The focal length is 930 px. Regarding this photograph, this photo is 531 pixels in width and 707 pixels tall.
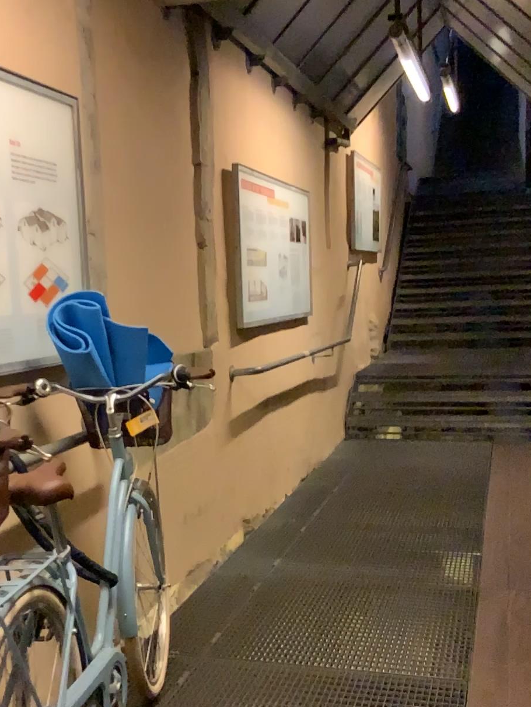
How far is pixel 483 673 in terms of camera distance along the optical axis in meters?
3.08

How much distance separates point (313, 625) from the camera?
11.6 feet

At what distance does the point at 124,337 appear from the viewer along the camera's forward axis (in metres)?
2.87

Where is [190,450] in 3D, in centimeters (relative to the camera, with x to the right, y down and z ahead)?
(-36, 46, 441)

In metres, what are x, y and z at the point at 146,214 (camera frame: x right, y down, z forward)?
(-0.53, -0.62, 4.16)

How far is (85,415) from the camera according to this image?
2.66 metres

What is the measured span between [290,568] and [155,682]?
1.31m

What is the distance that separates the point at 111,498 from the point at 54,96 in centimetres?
141

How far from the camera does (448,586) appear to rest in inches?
154

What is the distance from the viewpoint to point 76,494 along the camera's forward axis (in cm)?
259

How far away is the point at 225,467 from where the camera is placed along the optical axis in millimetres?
4746

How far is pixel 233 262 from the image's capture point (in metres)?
4.98

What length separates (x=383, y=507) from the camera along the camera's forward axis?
4.92 metres

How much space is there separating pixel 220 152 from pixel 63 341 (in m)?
2.37

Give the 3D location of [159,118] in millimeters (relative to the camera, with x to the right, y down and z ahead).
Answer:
(-496, -1097, 4388)
